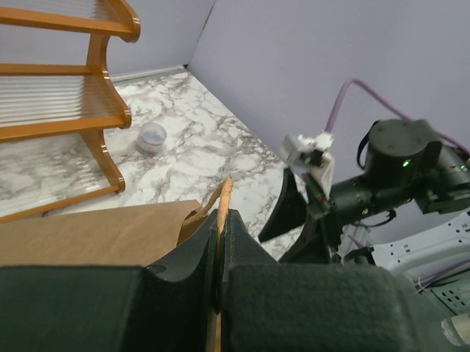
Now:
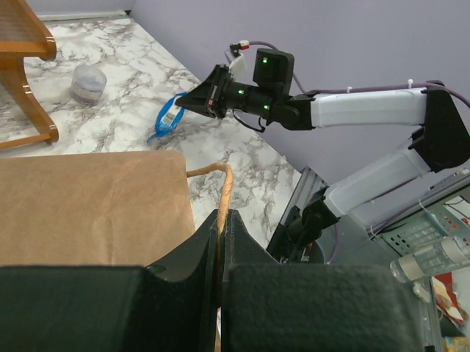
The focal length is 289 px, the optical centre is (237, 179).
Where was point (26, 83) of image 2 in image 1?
[104, 143]
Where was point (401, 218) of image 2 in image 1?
[453, 273]
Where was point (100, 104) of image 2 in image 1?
[159, 154]
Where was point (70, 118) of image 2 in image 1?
[134, 169]
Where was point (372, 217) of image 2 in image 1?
[420, 268]
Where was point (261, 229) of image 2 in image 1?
hidden
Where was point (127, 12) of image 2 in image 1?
[185, 66]
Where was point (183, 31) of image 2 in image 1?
[234, 83]
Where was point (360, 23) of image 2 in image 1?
[405, 79]
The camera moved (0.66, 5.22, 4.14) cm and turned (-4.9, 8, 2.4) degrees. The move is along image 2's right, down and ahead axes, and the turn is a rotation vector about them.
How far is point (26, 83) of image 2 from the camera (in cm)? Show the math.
Match in image 1: (104, 143)
Lens distortion: small
Corrected for the turn = (104, 143) rotated by (4.9, -8, -2.4) degrees = (47, 121)
Disparity in y = 121 - 83 = 38 px
Pixels from centre = 121 - 179 = -58 px
Depth = (focal length * move down - pixels from centre * move ahead) / disparity = (289 * 5.22 - (-58) * 4.14) / 38 = (1508.58 - (-240.12)) / 38 = 1748.7 / 38 = 46.0 cm
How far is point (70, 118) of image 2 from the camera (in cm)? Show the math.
Match in image 1: (134, 169)
Lens distortion: small
Corrected for the turn = (134, 169) rotated by (4.9, -8, -2.4) degrees = (84, 148)
Disparity in y = 148 - 118 = 30 px
Pixels from centre = 148 - 179 = -31 px
Depth = (focal length * move down - pixels from centre * move ahead) / disparity = (289 * 5.22 - (-31) * 4.14) / 30 = (1508.58 - (-128.34)) / 30 = 1636.92 / 30 = 54.6 cm
